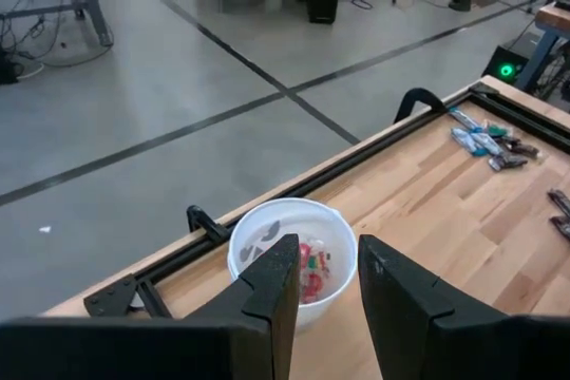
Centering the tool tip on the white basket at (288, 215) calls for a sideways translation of 1 inch to the left.
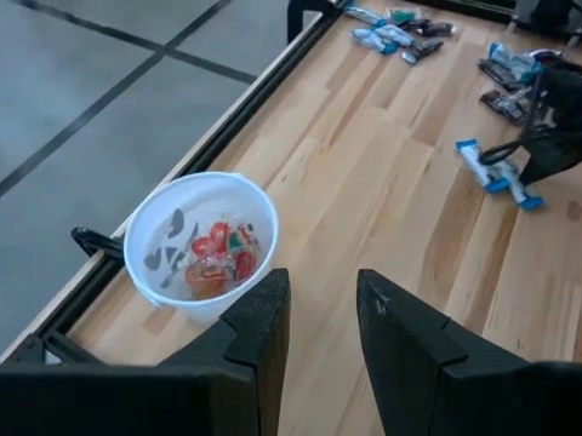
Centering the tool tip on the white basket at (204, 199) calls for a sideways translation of 4 inches to the left.
